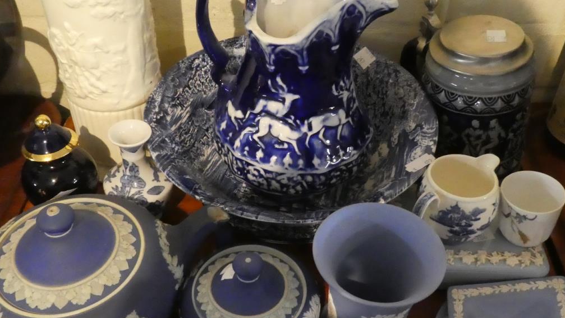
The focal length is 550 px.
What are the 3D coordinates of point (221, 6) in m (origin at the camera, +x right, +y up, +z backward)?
(-0.09, 0.22, -0.78)

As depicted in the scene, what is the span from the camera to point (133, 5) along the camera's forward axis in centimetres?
64

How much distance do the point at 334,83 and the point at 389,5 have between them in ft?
0.31

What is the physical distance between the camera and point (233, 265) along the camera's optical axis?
491 mm

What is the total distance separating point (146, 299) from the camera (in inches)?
19.3

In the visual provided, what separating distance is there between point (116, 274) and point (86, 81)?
0.96ft

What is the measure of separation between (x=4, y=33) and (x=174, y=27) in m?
0.24

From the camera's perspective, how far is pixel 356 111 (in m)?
0.59

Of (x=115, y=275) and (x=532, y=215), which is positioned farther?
(x=532, y=215)

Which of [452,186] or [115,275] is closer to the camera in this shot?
[115,275]

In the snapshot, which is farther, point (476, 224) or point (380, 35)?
point (380, 35)

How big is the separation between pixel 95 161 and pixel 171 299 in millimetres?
302

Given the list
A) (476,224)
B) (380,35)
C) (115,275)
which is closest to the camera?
(115,275)

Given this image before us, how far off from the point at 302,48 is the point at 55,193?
0.34 meters

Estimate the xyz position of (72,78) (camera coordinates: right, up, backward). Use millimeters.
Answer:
(-261, 100, -685)

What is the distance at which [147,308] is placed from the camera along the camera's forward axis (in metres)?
0.49

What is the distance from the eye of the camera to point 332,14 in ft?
1.61

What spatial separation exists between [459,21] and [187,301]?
462 millimetres

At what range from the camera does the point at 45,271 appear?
47 centimetres

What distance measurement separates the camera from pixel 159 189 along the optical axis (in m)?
0.64

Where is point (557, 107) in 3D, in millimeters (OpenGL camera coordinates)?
(382, 71, -760)

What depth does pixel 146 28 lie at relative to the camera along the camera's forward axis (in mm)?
675

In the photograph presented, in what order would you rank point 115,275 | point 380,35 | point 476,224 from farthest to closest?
point 380,35
point 476,224
point 115,275
